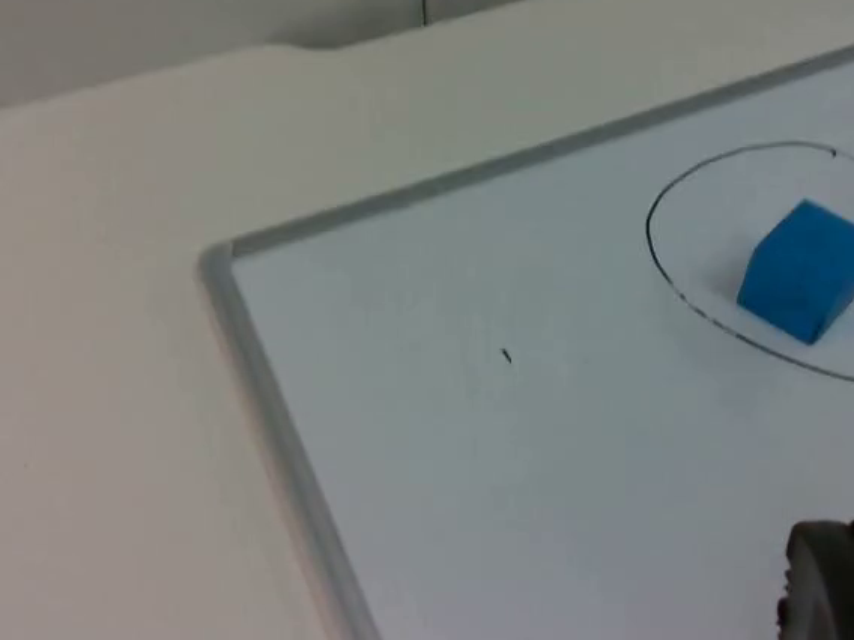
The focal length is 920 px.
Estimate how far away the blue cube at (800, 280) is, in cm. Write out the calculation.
Physical size ≈ 6.9 cm
Edge pixels: (775, 327), (837, 215)
Size in the image = √((837 - 775)² + (327 - 215)²) = 128 px
Distance = focal length · physical size / size in the image = 920 · 6.9 / 128 = 49.6 cm
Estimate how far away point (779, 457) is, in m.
0.471
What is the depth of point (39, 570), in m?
0.428
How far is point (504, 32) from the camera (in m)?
0.708
